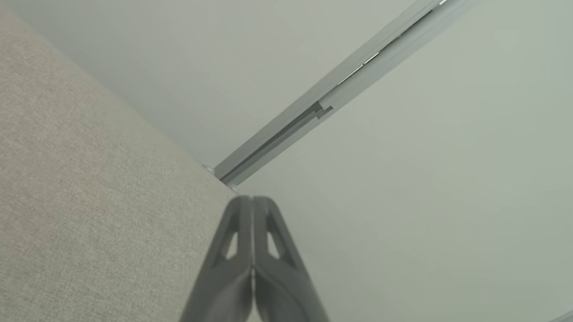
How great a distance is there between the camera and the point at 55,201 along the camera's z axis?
231mm

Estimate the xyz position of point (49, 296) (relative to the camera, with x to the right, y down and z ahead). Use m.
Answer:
(-0.122, 0.070, 0.192)

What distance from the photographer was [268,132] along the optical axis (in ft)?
2.44

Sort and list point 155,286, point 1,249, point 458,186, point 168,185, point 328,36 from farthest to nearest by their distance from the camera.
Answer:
point 458,186
point 328,36
point 168,185
point 155,286
point 1,249

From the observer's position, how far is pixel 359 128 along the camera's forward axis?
76.5 centimetres

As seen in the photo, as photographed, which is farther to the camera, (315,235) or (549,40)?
(315,235)

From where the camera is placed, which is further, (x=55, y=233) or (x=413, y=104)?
(x=413, y=104)

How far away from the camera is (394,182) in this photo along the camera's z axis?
83.7cm

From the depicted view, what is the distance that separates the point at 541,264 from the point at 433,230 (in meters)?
0.31

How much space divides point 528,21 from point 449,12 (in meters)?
0.14

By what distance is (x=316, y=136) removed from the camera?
2.517 ft

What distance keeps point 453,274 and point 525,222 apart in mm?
205

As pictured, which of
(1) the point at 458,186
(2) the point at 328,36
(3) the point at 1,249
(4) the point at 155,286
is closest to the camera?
(3) the point at 1,249

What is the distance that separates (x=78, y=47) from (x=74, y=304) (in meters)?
0.55

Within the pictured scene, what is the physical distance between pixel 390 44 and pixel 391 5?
0.209 feet

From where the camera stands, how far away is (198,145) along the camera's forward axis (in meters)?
0.75

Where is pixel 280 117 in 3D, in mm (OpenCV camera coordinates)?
(-13, -81, 732)

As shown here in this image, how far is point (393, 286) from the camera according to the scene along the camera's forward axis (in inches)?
39.42

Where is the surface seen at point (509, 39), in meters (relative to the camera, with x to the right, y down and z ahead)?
(0.381, -0.209, 0.685)

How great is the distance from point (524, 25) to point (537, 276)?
2.151 feet

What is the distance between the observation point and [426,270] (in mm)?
979

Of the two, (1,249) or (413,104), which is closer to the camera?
(1,249)

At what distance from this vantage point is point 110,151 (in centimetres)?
31.4
